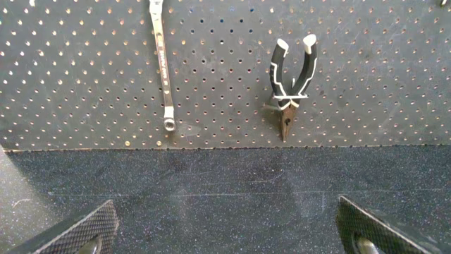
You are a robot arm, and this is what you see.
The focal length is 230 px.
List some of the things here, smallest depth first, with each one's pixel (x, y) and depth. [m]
silver combination wrench: [158, 40], 0.293 m
black needle-nose pliers: [289, 97], 0.310 m
black pegboard: [76, 74], 0.323 m

